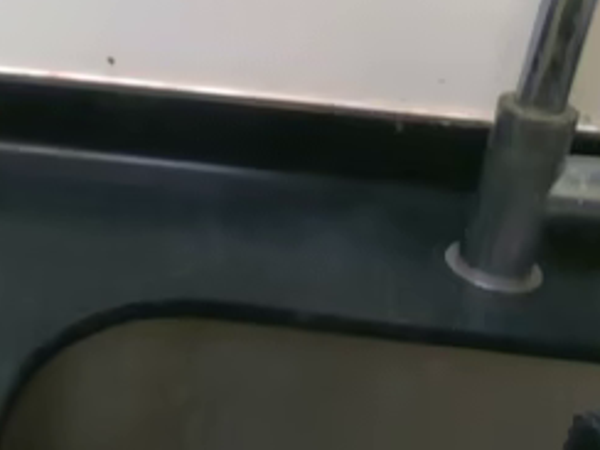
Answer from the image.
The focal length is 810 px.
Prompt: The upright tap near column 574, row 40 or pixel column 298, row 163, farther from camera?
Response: pixel column 298, row 163

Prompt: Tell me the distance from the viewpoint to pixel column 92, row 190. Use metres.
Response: 0.458 m

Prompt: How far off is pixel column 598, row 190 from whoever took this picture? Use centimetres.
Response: 42.2 cm

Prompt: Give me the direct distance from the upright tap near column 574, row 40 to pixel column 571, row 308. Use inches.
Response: 5.2 in

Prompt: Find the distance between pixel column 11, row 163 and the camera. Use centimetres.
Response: 47.5 cm

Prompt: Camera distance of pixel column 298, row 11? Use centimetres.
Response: 48.6 cm

